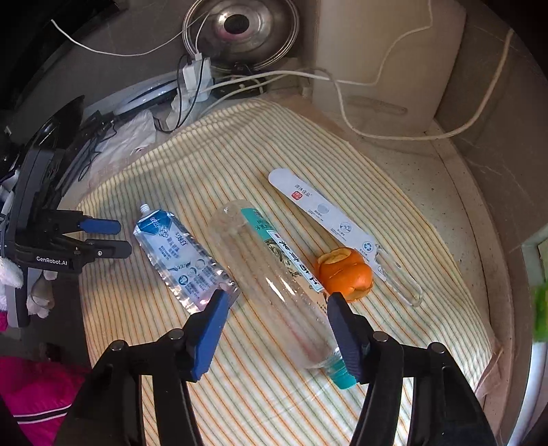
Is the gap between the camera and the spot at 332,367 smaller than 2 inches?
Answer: No
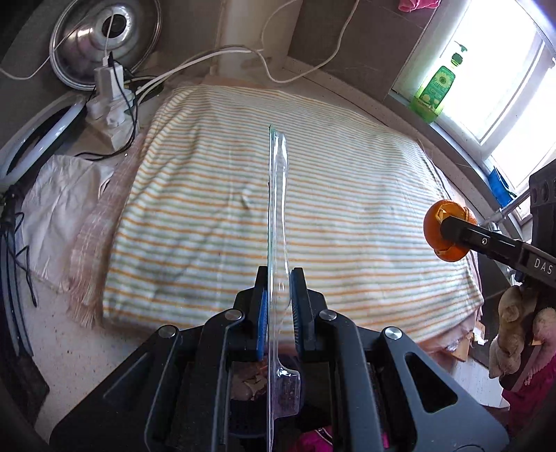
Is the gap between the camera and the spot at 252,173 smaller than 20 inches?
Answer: Yes
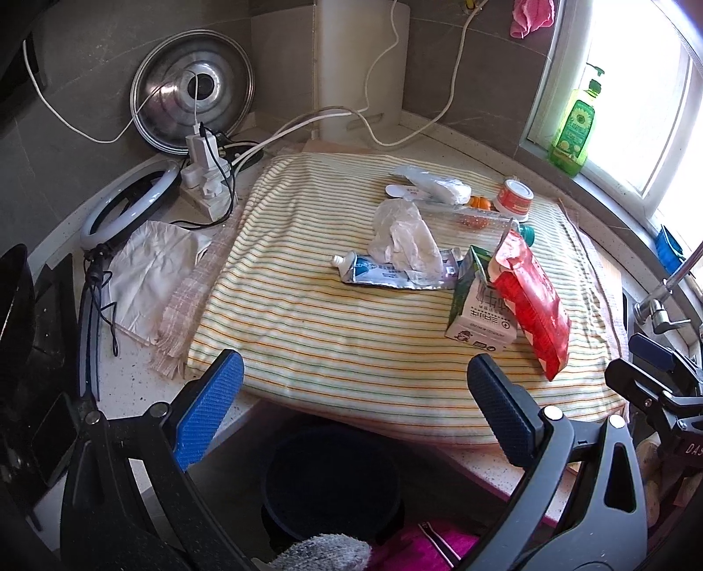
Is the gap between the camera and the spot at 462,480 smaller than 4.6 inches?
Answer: No
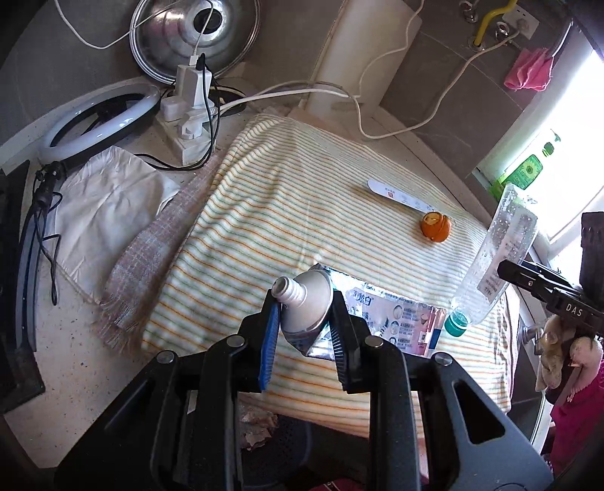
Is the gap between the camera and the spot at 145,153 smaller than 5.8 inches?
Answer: No
